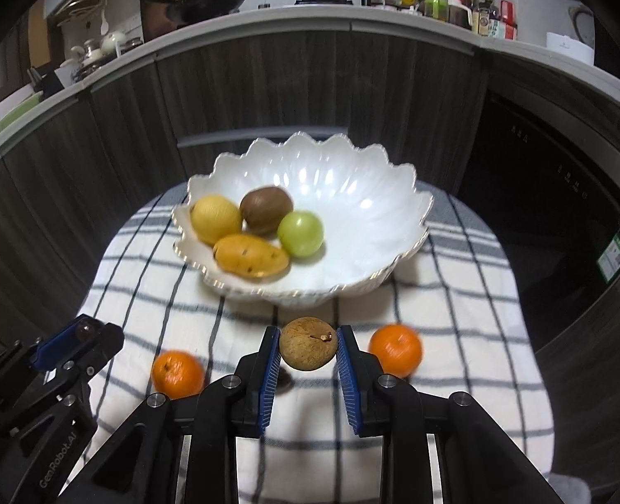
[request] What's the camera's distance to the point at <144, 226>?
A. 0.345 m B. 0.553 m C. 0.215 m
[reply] A
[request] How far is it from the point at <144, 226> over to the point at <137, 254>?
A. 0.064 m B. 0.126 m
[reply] A
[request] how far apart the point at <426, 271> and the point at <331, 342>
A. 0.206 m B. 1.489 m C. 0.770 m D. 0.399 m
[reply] A
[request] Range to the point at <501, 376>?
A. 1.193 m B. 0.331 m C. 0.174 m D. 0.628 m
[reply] C
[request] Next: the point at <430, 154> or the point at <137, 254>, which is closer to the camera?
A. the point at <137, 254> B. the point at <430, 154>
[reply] A
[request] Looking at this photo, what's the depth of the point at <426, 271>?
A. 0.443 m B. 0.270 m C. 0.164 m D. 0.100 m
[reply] B
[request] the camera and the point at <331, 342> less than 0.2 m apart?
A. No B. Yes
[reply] B
